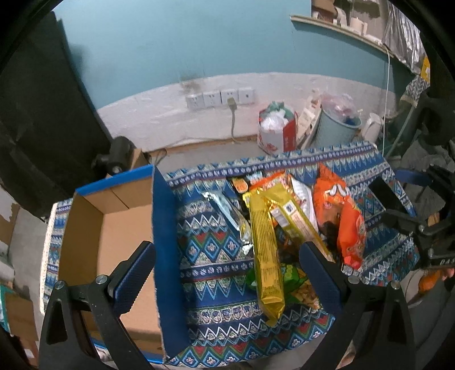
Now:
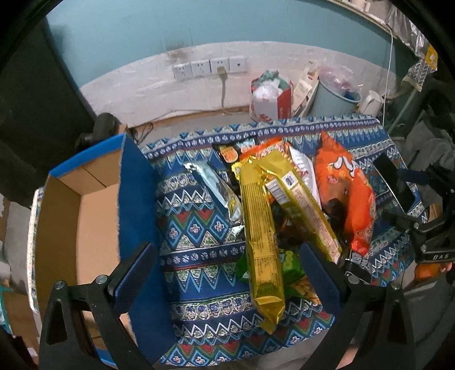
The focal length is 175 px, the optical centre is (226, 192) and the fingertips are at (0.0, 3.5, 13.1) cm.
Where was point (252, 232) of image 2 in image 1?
[259, 248]
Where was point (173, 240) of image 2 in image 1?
[192, 256]
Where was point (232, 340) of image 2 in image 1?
[240, 341]
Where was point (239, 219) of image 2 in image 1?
[248, 240]
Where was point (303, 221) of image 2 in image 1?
[300, 240]
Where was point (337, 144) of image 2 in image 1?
[333, 174]
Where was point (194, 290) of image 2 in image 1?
[209, 298]
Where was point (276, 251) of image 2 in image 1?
[279, 264]
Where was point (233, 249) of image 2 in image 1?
[243, 264]
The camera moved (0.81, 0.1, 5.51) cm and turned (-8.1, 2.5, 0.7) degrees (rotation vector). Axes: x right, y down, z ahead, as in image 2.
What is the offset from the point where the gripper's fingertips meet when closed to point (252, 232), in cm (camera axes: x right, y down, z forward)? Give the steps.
In image 1: (259, 248)
Lens distortion: too large to triangulate
Depth by eye ≈ 18.7 cm
Right of the camera ≈ 2.9 cm
Down from the camera ≈ 4.4 cm
Offset = (right, down, depth) - fingertips = (2.9, 4.4, 18.7) - (0.0, 3.5, 13.1) = (2.9, 0.9, 5.6) cm
Between the fingers? no
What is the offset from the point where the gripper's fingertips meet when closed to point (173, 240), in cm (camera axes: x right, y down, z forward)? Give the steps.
In image 1: (192, 256)
Lens distortion: too large to triangulate
Depth by eye ≈ 25.0 cm
Right of the camera ≈ -8.1 cm
Down from the camera ≈ 7.3 cm
Offset = (right, down, depth) - fingertips = (-8.1, 7.3, 25.0) - (0.0, 3.5, 13.1) = (-8.1, 3.8, 11.9) cm
Between the fingers? no
